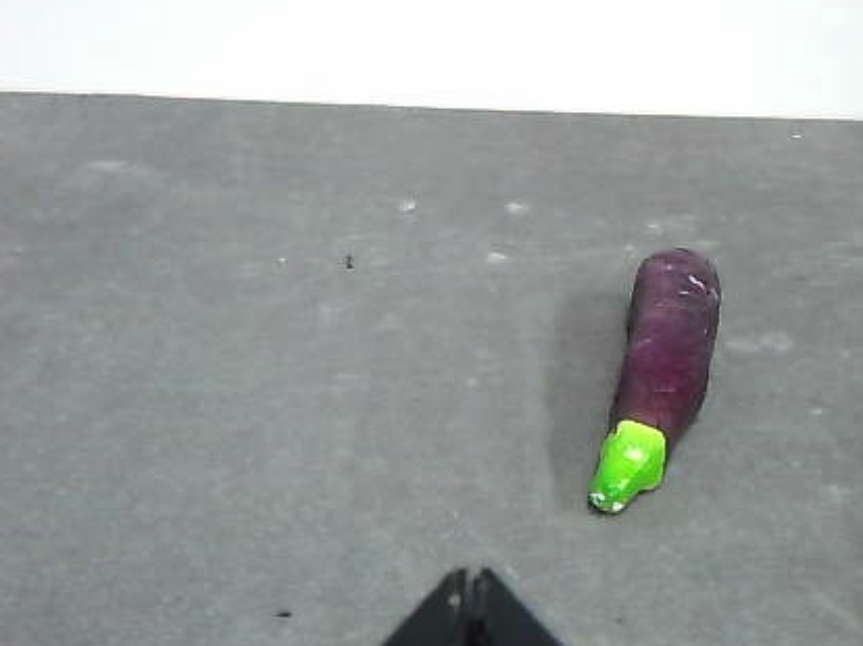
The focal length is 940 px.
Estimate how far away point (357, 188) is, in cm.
56.7
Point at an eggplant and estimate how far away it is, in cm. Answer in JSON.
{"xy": [663, 374], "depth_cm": 34.8}
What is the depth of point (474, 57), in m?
0.692
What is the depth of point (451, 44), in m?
0.687
